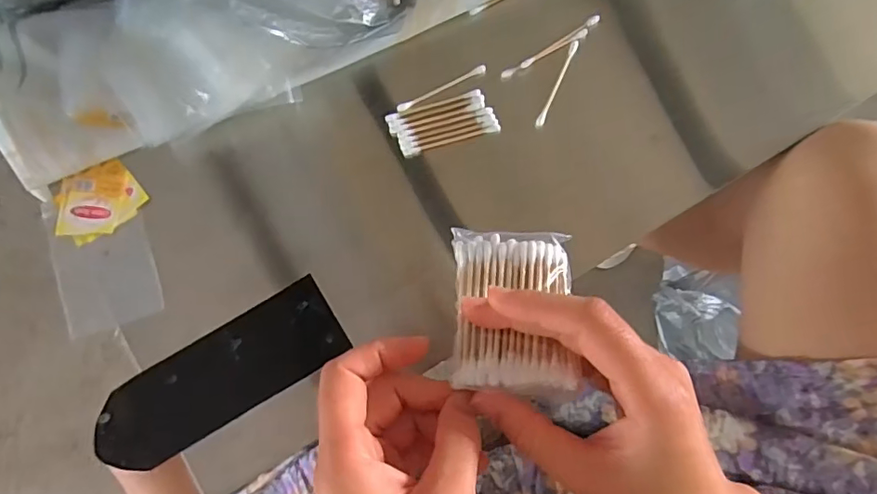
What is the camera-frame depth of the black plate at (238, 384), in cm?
35.9
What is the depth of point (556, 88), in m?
0.380
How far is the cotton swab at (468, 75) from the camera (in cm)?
38.1
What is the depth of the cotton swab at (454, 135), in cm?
37.9
